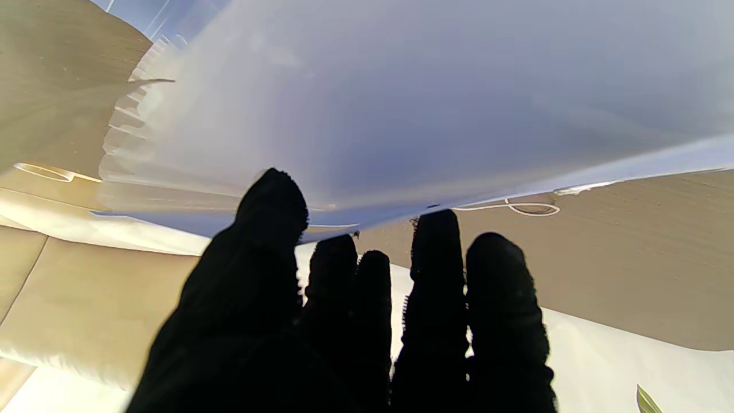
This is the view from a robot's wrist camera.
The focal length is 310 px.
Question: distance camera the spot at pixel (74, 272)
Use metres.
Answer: ~0.550 m

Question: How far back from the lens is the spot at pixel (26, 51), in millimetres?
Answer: ~303 mm

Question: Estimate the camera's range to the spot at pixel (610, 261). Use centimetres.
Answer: ~32.5 cm

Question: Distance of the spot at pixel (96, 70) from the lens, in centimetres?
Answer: ~29.5 cm

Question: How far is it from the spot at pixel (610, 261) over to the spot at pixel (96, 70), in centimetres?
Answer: ~54.9 cm

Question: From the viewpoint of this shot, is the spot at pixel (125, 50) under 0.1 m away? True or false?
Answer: false

